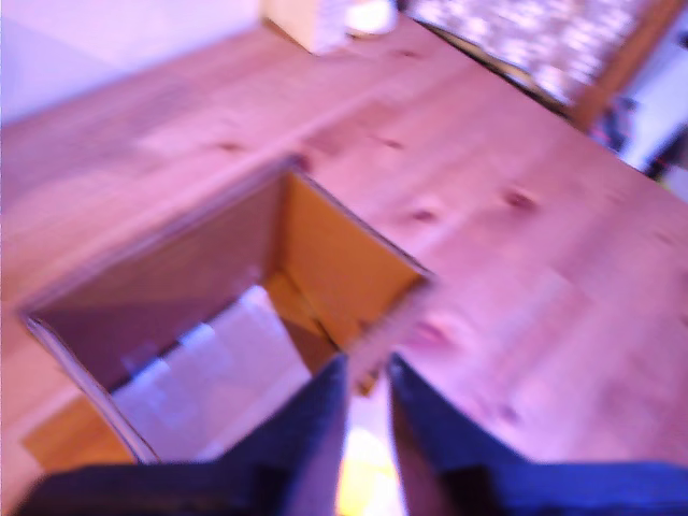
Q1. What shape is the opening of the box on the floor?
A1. The opening is roughly rectangular.

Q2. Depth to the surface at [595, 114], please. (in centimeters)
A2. ~60.0 centimetres.

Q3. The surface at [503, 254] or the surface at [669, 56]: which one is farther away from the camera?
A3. The surface at [669, 56].

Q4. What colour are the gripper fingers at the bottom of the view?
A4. Dark, close to black

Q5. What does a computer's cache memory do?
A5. It keeps frequently used data close to the processor so it can be read faster.

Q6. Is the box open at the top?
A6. Yes, it's open.

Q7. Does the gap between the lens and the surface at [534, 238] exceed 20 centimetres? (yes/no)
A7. Yes.

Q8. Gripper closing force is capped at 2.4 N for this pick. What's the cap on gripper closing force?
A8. 2.4 N

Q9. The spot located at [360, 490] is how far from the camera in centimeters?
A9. ~33.7 centimetres.

